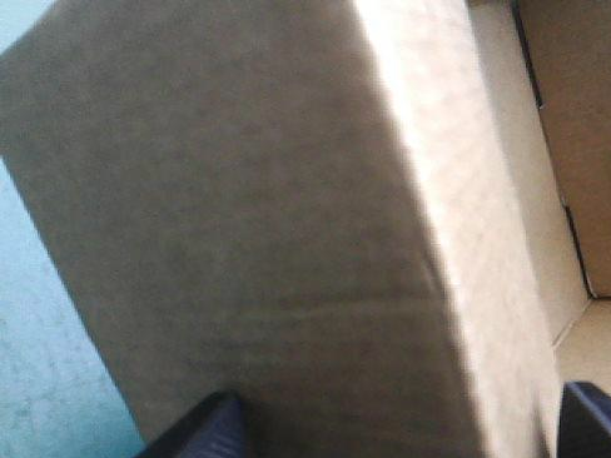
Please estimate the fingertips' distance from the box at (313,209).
~5.3 cm
